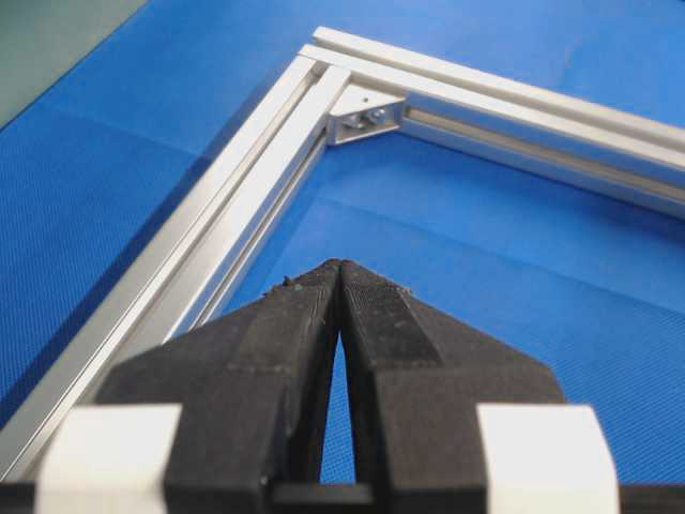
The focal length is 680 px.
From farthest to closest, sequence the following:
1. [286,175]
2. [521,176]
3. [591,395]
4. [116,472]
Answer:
[521,176] → [286,175] → [591,395] → [116,472]

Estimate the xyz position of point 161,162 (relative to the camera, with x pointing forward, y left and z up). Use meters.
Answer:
(0.320, 0.079, 0.042)

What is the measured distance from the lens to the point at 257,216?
274mm

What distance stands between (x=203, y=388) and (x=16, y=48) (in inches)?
14.21

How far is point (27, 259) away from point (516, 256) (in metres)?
0.206

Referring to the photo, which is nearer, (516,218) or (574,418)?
(574,418)

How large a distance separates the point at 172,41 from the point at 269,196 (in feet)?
0.517

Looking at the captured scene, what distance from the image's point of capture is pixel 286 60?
1.247 feet

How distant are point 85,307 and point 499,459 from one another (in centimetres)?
23.0

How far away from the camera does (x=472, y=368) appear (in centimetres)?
7.6

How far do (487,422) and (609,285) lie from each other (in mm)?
248

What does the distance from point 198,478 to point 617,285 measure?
0.881 feet

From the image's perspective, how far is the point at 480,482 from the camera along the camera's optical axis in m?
0.060

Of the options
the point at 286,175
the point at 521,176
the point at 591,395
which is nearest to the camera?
the point at 591,395

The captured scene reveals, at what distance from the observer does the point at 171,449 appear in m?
0.064

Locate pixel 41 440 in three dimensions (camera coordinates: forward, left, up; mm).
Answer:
(206, 88, -57)

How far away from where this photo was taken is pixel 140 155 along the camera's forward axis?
1.057ft

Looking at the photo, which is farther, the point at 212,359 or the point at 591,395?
the point at 591,395

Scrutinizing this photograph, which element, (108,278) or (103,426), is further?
(108,278)

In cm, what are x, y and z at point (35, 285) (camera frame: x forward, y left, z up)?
(27.0, 11.7, -1.3)

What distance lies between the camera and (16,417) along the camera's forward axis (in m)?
0.209

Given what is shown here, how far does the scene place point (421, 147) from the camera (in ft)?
1.122

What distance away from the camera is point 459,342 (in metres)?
0.086
